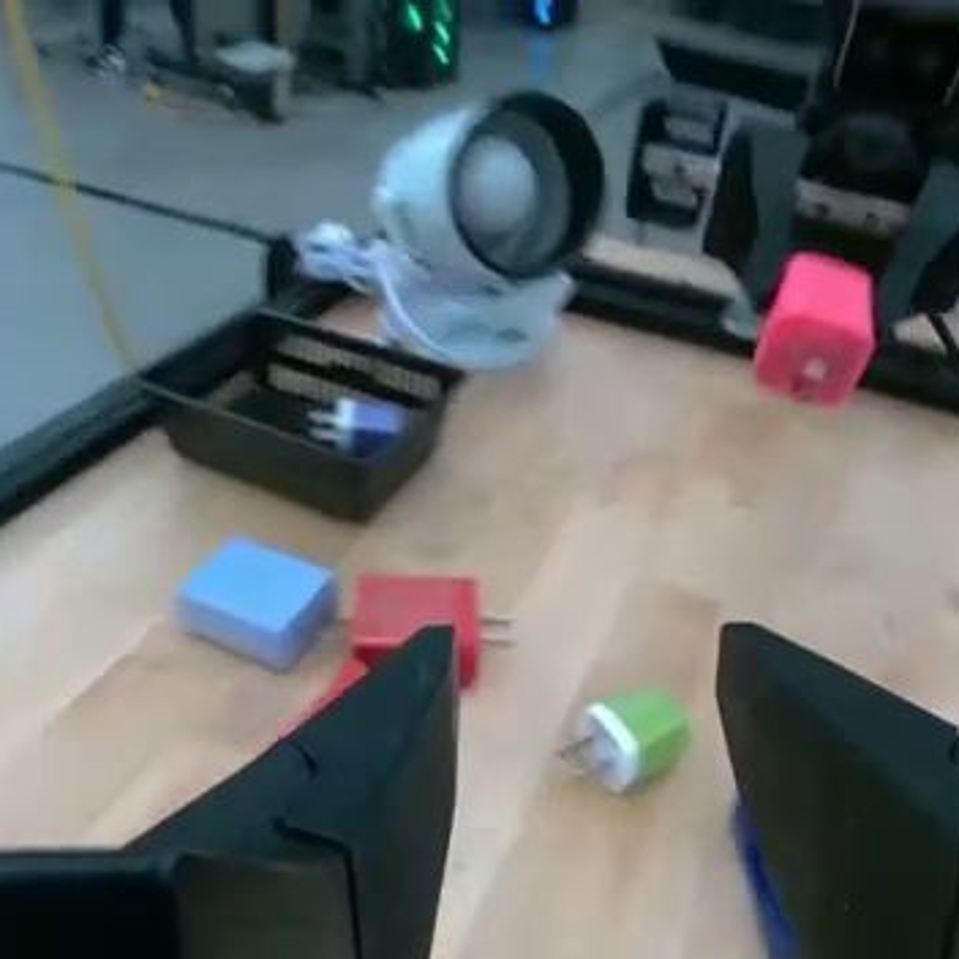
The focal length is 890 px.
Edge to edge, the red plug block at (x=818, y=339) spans 0.035 m.
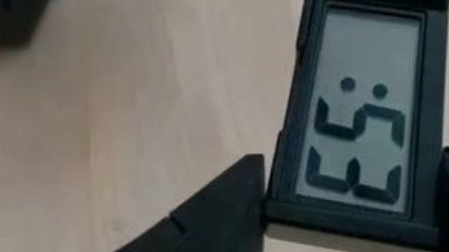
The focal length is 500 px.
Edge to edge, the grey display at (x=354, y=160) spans 0.020 m.
